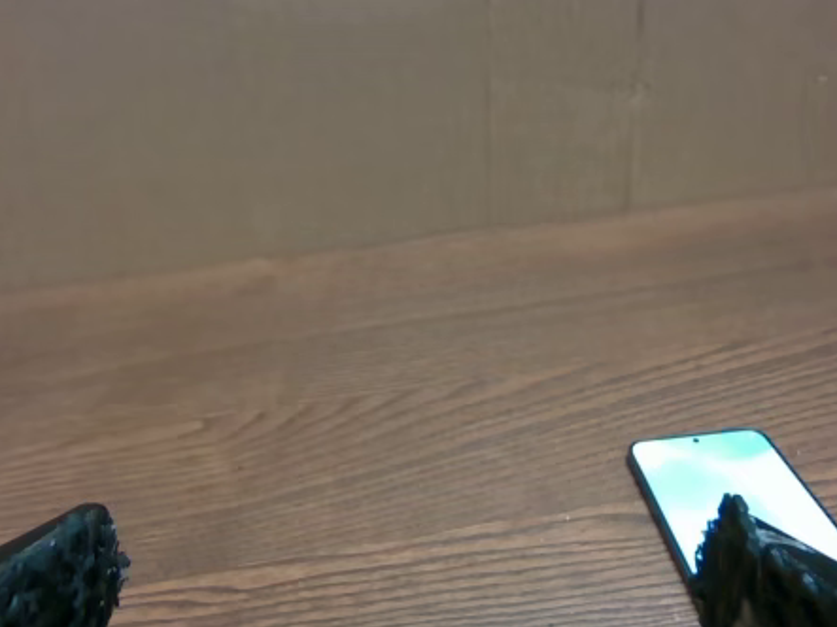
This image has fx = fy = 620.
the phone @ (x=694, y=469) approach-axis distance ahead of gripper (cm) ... 17.9
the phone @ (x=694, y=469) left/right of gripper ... right
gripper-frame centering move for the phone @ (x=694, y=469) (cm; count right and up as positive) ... (14.1, -13.4)
